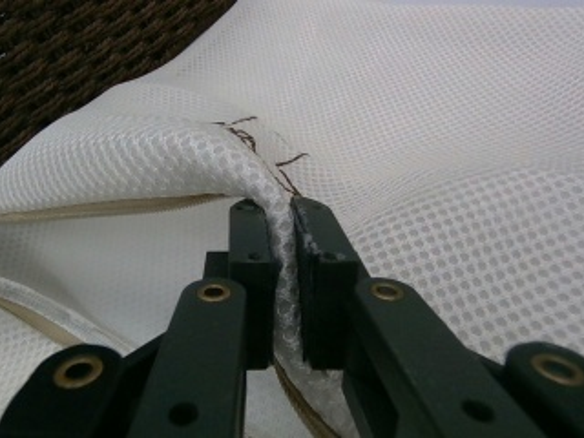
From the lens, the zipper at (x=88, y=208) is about 12 cm away.
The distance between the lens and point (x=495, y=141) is 20 cm.
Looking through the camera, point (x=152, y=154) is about 10 cm away.
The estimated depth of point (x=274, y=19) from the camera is 33 cm.
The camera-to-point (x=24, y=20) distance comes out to 21 cm.
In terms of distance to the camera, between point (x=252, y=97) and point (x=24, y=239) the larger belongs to point (x=252, y=97).
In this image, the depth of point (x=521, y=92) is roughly 22 cm.
